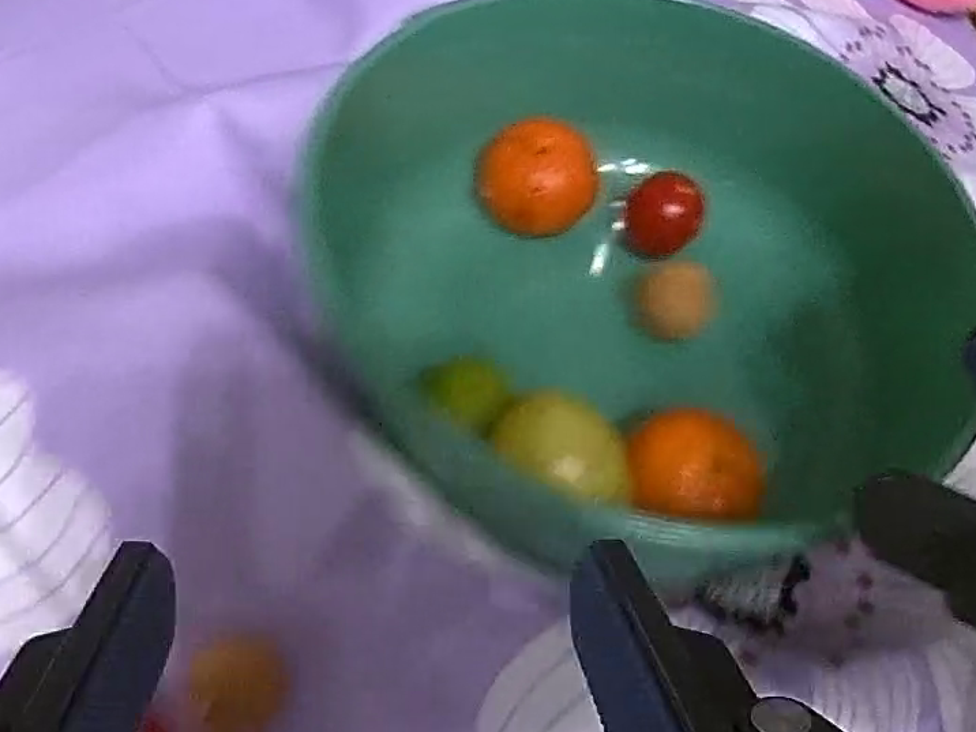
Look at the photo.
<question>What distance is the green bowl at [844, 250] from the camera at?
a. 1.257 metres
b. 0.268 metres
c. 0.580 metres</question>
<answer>b.</answer>
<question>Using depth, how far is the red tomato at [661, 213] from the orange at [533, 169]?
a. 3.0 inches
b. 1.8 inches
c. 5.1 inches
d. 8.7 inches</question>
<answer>b.</answer>
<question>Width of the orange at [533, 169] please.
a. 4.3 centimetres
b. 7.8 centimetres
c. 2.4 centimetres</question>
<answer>a.</answer>
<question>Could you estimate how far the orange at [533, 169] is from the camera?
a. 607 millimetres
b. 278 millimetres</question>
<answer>b.</answer>
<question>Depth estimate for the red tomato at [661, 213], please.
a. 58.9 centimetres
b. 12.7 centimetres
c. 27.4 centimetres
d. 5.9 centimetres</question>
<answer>c.</answer>
